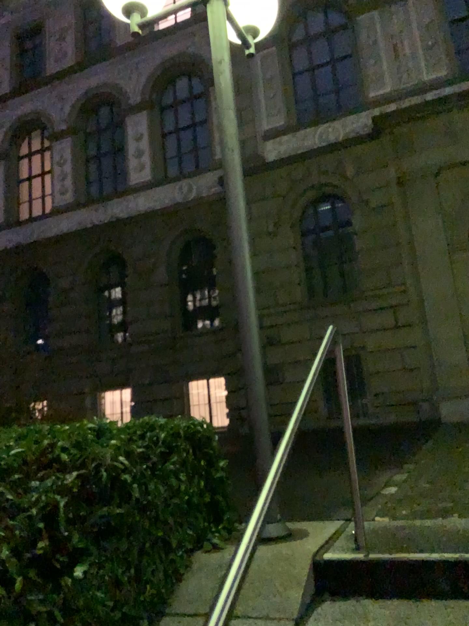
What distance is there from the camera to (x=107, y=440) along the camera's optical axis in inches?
96.7

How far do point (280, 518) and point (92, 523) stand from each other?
136cm

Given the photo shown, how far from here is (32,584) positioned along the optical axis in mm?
1757

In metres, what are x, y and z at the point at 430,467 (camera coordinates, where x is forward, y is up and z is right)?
(3.84, -1.17, 1.44)

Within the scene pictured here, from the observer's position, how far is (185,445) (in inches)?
108

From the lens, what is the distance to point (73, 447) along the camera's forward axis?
91.0 inches

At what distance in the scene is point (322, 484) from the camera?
382cm

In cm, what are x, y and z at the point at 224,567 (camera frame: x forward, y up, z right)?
(229, -114, -4)

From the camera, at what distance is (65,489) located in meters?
2.03

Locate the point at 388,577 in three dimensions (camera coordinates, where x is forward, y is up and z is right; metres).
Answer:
(2.10, -1.08, 0.62)

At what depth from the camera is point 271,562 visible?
223 cm

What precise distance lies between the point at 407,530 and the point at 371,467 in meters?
1.80

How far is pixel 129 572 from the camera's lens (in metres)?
2.01

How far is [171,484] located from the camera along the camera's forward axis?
7.95ft
